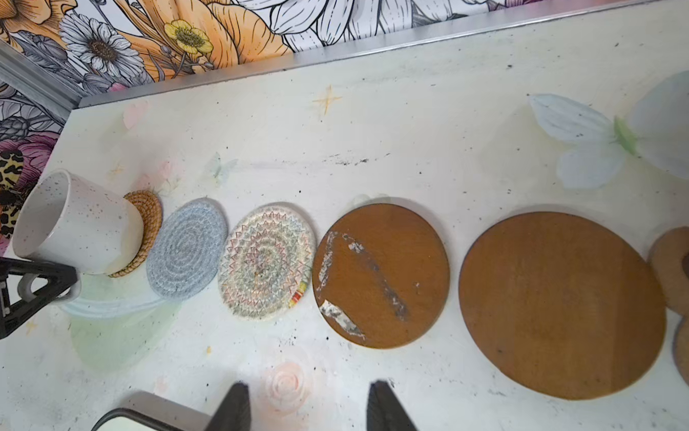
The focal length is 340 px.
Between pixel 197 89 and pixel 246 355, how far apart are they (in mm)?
350

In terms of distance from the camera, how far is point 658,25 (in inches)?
11.49

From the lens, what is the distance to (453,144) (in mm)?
311

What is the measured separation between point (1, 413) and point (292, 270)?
41.3 cm

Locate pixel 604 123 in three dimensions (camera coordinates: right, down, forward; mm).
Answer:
(191, -65, 279)

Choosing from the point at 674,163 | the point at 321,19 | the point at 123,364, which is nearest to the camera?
the point at 674,163

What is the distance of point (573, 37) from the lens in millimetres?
312

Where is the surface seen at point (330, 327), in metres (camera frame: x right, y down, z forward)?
(-0.014, 0.087, 0.289)

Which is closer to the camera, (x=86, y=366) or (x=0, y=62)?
(x=86, y=366)

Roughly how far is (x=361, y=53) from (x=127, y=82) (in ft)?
1.447

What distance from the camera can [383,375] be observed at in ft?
0.866

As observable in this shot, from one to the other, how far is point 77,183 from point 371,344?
0.313 meters

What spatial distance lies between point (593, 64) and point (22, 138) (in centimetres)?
82.7

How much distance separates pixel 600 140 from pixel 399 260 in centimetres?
16.8

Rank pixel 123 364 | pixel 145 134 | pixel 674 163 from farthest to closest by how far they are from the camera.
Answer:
1. pixel 145 134
2. pixel 123 364
3. pixel 674 163

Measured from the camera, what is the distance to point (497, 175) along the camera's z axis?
0.289 m

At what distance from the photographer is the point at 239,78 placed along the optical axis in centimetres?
44.5

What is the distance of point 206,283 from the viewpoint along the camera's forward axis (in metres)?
0.340

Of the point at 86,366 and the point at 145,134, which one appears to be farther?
the point at 145,134

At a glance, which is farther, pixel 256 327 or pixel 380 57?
pixel 380 57

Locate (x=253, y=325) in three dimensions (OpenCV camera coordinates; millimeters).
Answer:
(-85, 94, 312)

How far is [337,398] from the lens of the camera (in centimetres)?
26.8

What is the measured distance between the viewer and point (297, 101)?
39.3 cm
